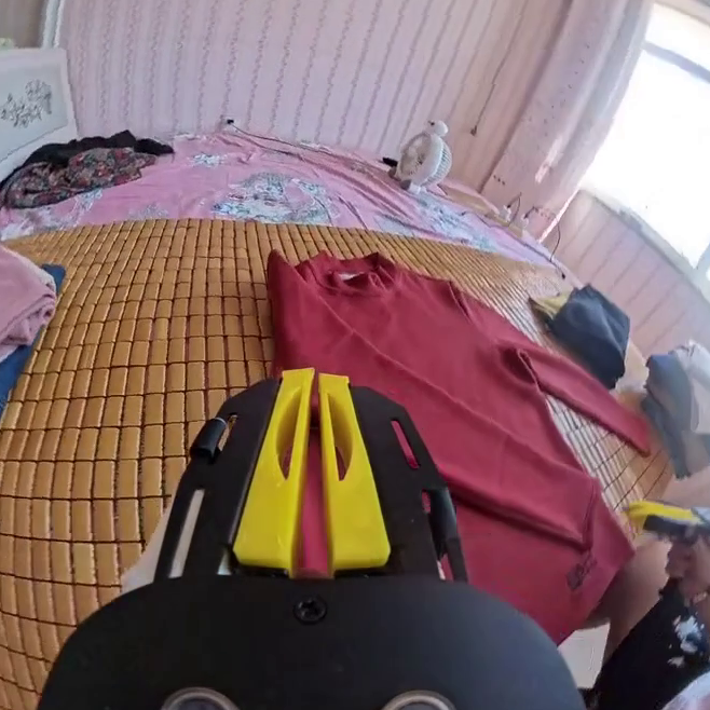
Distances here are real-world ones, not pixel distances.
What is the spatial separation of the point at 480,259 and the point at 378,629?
85.5 centimetres

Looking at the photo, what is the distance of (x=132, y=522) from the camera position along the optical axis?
0.579 feet

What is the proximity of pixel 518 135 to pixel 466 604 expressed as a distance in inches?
85.88

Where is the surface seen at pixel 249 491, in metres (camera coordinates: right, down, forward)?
(-0.026, 0.035, 0.070)

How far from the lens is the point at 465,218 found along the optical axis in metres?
1.006

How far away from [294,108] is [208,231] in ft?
3.793

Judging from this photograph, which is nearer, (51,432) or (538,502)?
(51,432)

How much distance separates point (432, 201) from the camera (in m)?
1.022

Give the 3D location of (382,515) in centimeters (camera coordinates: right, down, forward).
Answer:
(0.7, 3.9, 6.8)

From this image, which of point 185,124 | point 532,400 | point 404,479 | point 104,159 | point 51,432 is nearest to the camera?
point 404,479

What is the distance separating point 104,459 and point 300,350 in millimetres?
225

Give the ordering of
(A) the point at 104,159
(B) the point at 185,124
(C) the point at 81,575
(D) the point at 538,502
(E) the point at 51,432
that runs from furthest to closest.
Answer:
(B) the point at 185,124
(A) the point at 104,159
(D) the point at 538,502
(E) the point at 51,432
(C) the point at 81,575

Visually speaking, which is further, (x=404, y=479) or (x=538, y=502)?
(x=538, y=502)

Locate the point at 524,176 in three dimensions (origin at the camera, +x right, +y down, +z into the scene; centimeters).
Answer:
(101.1, -103.8, 147.0)

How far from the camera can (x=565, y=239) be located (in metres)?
1.414

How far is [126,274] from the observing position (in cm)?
35.2

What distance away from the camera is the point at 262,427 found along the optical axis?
0.088 metres

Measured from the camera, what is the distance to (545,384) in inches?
17.88

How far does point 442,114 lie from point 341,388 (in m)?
1.883

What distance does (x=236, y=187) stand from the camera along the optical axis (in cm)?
66.3

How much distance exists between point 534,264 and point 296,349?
968mm

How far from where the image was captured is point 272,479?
0.241 feet

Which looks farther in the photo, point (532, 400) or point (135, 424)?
point (532, 400)
